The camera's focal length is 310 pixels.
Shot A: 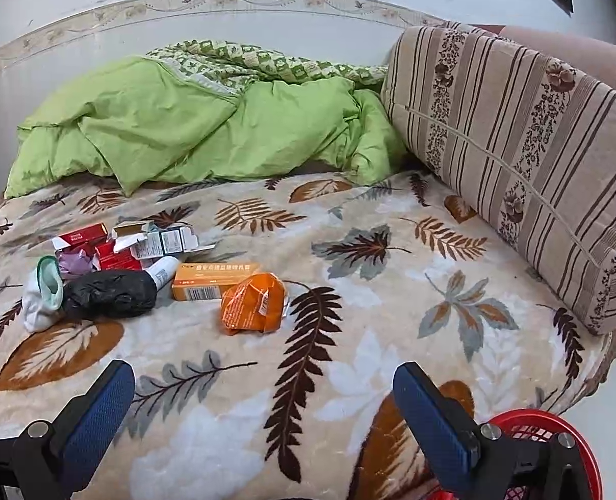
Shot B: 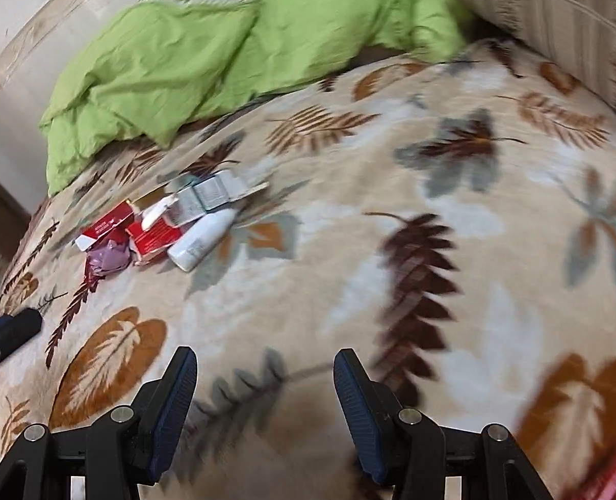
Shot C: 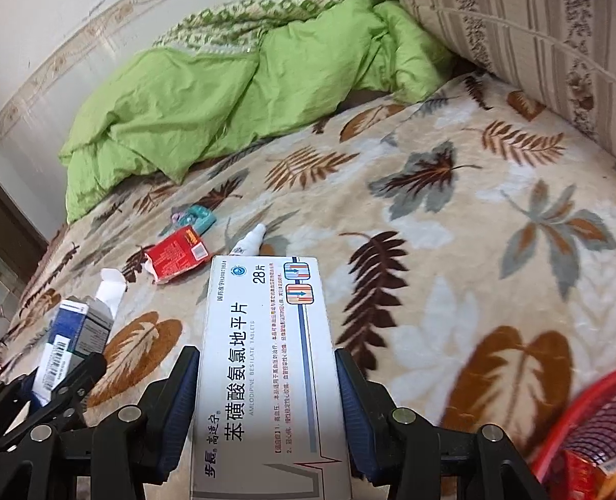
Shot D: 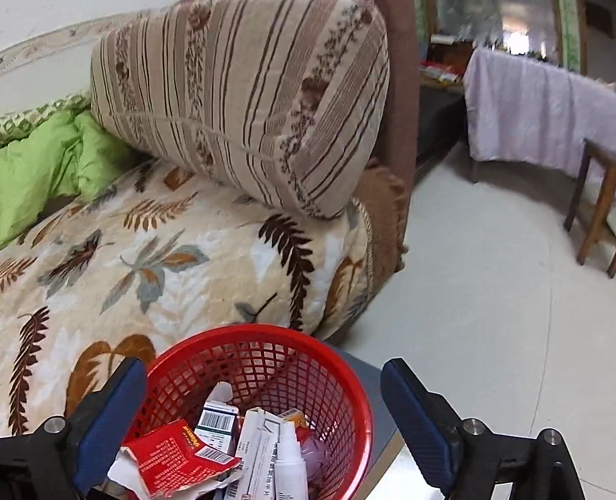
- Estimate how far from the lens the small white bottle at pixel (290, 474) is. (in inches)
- 9.1 inches
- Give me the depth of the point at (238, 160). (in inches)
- 17.7 inches
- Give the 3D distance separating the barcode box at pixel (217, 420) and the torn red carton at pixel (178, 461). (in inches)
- 2.6 inches
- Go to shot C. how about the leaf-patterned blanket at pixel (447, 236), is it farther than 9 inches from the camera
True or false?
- True
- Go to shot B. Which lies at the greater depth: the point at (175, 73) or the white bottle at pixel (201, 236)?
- The point at (175, 73)
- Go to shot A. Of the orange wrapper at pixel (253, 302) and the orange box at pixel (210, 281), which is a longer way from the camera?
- The orange box
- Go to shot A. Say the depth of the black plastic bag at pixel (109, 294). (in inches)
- 10.7 inches
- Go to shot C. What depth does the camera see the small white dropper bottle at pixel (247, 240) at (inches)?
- 14.3 inches
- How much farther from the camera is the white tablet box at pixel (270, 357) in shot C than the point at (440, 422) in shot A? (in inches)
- 1.3 inches
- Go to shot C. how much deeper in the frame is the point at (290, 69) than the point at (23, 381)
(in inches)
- 18.9 inches
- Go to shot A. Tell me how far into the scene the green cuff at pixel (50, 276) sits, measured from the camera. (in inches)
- 9.7 inches
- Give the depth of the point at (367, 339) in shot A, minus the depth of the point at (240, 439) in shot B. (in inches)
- 5.6 inches
